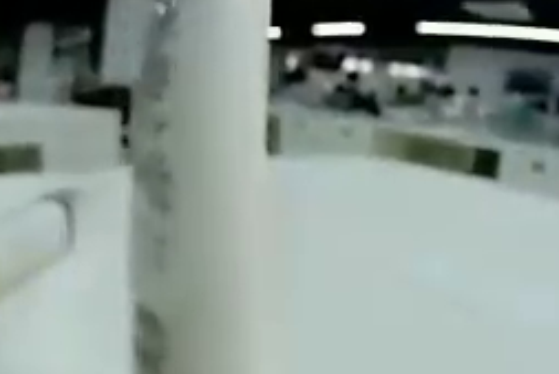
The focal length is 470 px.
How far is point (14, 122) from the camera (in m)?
1.801
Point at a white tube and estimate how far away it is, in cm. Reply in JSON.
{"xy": [199, 98], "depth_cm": 8.3}
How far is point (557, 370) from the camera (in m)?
0.208
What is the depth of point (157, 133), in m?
0.085
